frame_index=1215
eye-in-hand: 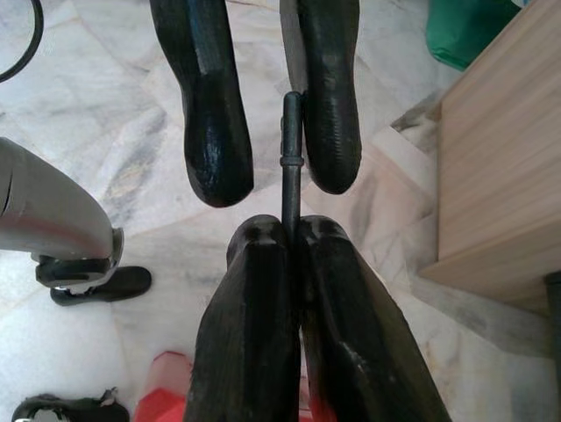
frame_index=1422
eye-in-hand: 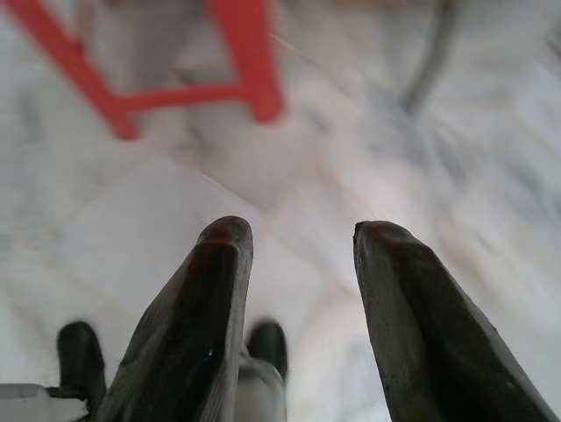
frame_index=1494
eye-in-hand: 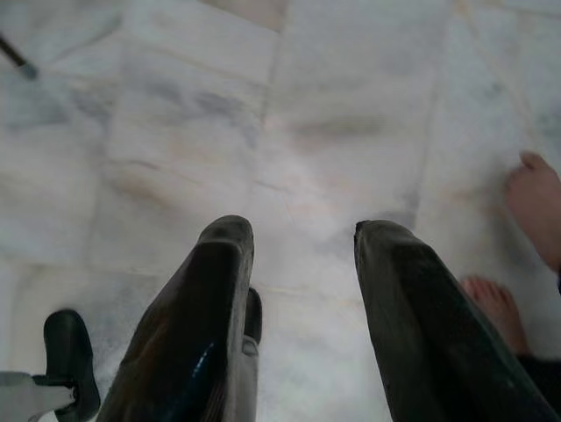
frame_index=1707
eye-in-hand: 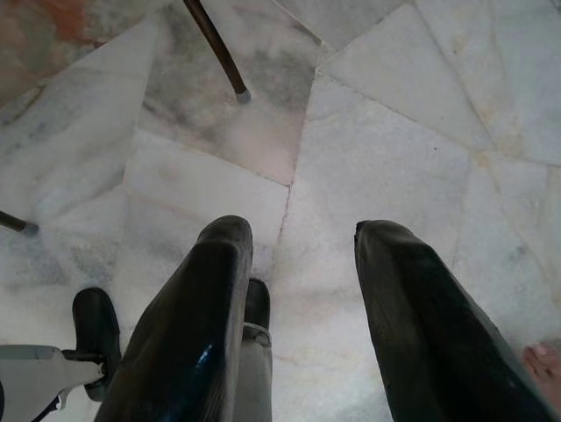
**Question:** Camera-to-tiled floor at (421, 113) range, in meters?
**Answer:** 0.668 metres

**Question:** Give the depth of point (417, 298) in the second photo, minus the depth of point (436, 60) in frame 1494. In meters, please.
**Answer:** -0.635 metres

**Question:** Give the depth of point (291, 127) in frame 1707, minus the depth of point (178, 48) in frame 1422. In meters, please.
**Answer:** -0.162 metres

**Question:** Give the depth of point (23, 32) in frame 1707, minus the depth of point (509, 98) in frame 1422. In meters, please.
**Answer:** -0.399 metres

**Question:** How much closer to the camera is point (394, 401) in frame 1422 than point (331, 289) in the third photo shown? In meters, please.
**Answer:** 0.579 metres

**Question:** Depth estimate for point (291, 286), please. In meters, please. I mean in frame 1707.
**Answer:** 0.640 metres

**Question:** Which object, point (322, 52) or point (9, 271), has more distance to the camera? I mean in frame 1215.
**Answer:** point (9, 271)

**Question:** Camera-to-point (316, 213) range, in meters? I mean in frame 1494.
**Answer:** 0.664 metres

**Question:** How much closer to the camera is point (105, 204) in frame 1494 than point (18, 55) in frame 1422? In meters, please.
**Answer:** 0.171 metres

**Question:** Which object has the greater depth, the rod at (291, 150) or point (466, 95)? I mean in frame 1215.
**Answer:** point (466, 95)

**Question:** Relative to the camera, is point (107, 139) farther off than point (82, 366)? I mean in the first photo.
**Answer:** yes

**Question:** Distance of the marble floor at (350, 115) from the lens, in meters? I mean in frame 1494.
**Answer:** 0.681 metres

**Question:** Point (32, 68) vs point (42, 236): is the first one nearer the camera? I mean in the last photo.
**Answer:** yes

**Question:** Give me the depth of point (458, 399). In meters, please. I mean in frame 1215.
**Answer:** 0.837 metres

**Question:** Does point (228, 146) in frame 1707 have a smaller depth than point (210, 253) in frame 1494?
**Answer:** no

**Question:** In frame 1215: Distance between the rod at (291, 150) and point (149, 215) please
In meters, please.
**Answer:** 0.787 metres

